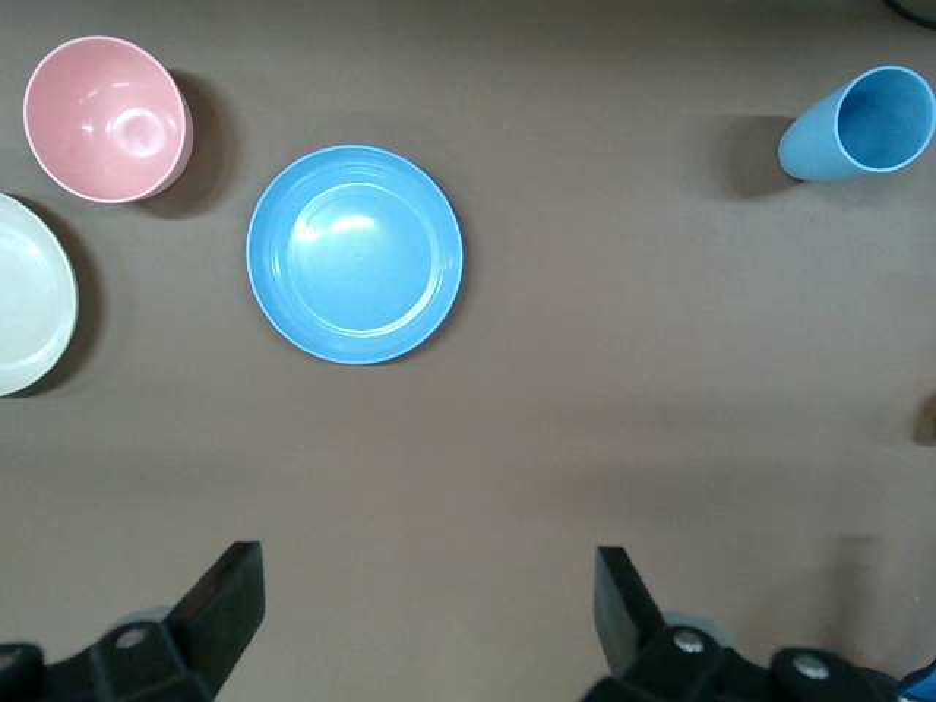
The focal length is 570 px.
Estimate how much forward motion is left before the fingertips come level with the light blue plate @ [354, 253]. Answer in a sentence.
Only counting the approach direction, the light blue plate @ [354, 253] is forward of the fingertip plane by 39.1 cm.
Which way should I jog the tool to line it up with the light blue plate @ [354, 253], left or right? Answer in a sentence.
Horizontally, the light blue plate @ [354, 253] is offset from the gripper to the left.
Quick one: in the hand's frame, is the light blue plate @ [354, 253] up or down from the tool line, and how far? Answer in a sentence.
In the tool frame, the up-or-down offset from the tool line to the light blue plate @ [354, 253] is 11.0 cm up.
